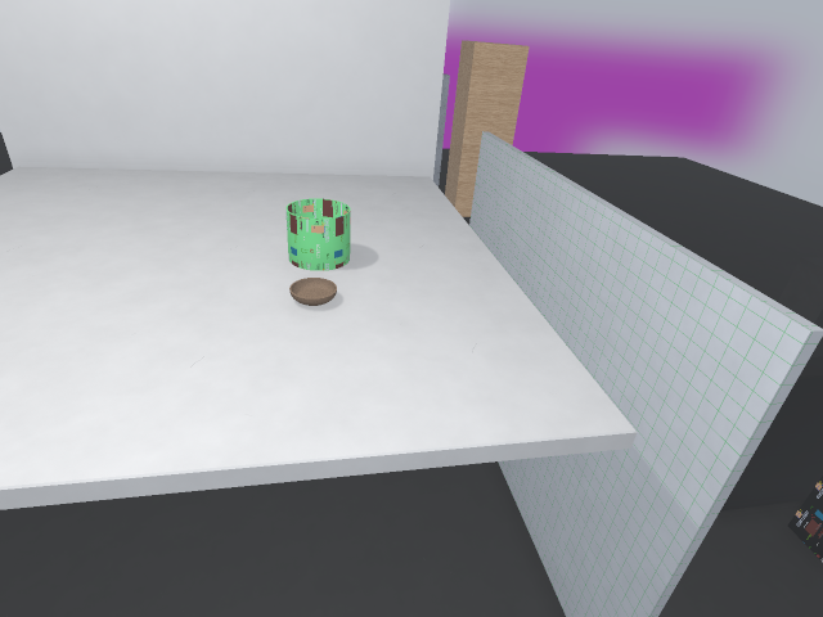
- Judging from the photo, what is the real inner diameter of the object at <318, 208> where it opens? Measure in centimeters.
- 11 cm
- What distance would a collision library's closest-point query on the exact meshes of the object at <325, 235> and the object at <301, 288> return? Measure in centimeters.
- 7 cm
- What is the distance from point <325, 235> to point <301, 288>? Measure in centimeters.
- 11 cm
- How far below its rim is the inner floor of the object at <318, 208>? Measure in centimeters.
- 9 cm
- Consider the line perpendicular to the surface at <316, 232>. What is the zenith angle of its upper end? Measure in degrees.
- 90°
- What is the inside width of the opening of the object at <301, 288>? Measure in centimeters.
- 7 cm
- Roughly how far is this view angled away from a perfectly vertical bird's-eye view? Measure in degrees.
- 60°
